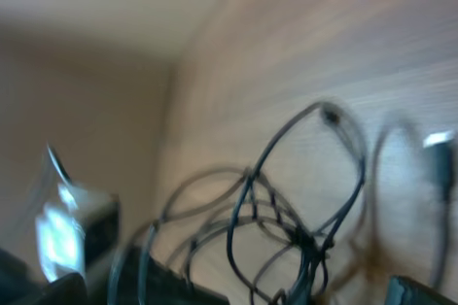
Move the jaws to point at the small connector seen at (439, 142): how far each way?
right by 0.120m, up by 0.010m
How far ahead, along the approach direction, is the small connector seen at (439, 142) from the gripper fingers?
about 0.109m
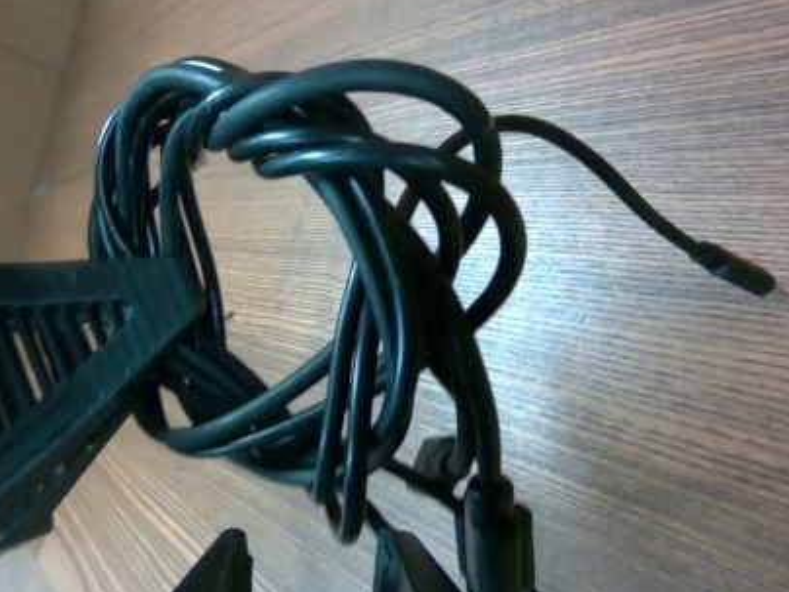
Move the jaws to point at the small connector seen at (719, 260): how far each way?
right by 0.121m, up by 0.010m
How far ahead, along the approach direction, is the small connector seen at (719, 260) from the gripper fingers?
about 0.112m
